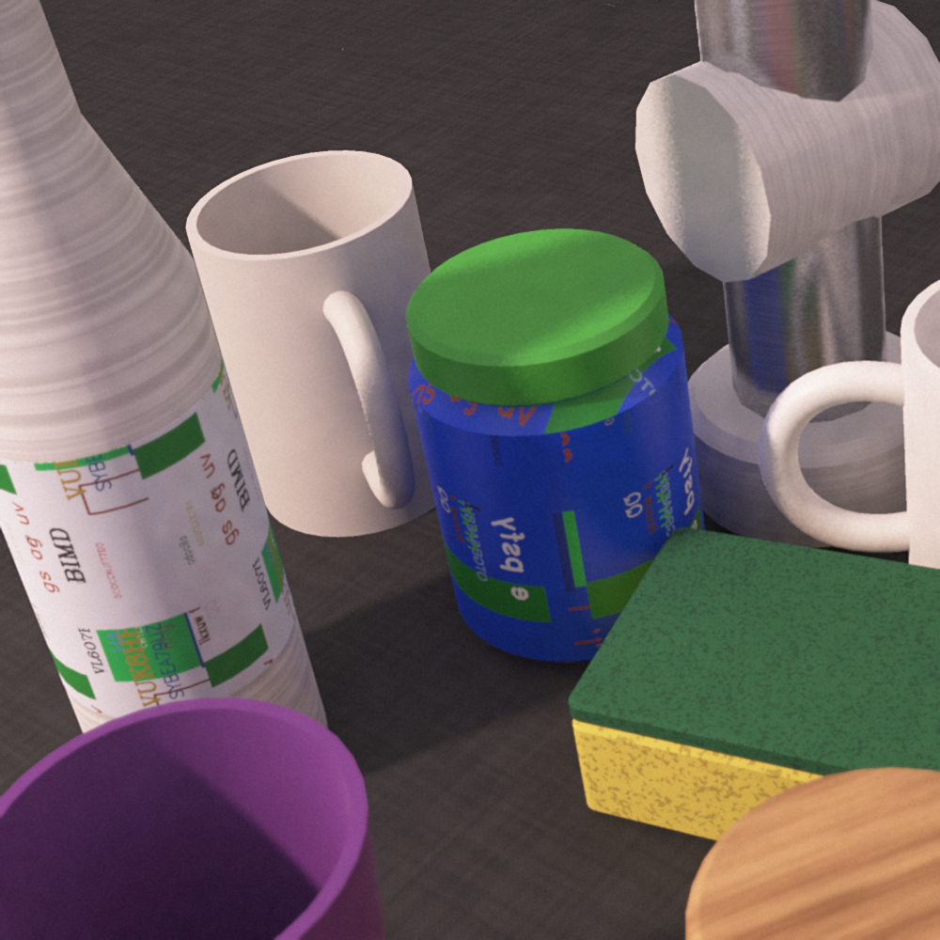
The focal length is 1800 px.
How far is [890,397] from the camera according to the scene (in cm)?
43.9

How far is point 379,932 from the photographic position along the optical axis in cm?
31.3

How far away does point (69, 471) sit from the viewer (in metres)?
0.385

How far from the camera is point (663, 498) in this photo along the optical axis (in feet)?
1.482

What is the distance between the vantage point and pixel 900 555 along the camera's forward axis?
491 mm

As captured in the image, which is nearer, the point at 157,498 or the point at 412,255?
the point at 157,498

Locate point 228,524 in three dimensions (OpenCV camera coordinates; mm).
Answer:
(-55, 12, 412)

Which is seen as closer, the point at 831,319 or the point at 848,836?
the point at 848,836

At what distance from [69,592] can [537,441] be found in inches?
4.51

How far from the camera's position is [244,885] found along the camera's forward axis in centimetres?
35.1

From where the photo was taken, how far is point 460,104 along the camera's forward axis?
79.0 centimetres

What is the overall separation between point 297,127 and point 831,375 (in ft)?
1.363

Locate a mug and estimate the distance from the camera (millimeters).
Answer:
(307, 327), 499 millimeters

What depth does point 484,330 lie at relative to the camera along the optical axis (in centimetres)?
43.3

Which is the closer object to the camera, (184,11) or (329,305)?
(329,305)

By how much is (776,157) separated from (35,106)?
0.175 meters

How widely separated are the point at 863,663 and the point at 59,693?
0.743ft

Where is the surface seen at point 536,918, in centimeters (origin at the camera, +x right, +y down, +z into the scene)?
(1.5, 10.2, 40.9)
